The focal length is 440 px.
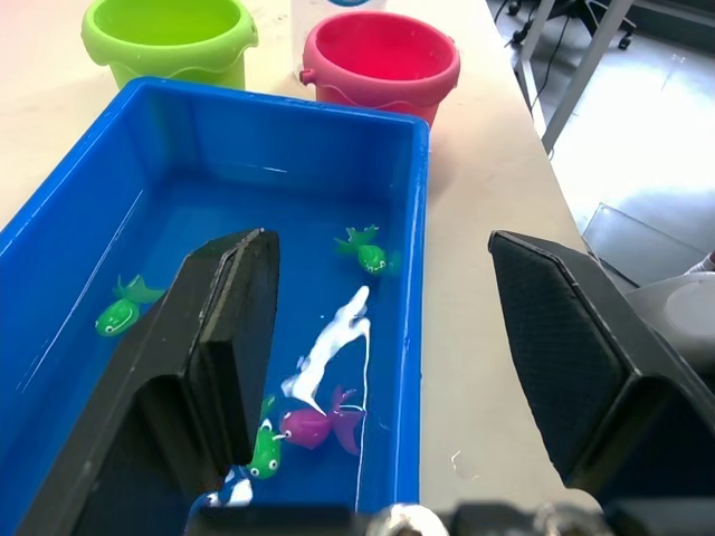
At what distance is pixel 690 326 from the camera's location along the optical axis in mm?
367

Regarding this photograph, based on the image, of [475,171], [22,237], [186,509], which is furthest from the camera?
[475,171]

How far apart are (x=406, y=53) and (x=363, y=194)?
0.138 meters

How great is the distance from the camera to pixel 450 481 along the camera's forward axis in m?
0.210

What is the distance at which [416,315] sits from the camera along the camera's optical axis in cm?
19.2

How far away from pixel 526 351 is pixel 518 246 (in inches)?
0.77

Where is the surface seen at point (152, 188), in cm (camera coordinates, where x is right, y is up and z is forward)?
(-13.7, 5.2, 29.3)

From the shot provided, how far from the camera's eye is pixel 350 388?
0.223m

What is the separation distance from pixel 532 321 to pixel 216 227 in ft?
0.812

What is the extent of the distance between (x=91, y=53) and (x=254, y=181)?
0.441 feet

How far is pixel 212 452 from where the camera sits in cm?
6.2

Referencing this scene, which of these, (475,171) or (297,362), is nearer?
(297,362)

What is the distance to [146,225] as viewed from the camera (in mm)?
278

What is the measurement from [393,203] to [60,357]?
0.687 feet

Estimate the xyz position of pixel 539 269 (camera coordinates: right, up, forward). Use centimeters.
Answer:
(3.1, -0.1, 7.5)

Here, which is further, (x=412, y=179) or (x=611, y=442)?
(x=412, y=179)

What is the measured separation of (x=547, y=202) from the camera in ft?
1.238

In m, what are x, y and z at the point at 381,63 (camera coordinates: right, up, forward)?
(0.020, 0.171, 0.369)

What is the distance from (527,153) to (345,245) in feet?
0.791

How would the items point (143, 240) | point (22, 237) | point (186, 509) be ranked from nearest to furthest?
point (186, 509)
point (22, 237)
point (143, 240)

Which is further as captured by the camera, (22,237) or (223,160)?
(223,160)

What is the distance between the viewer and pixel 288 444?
204mm

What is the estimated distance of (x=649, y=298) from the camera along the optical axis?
38.7 centimetres
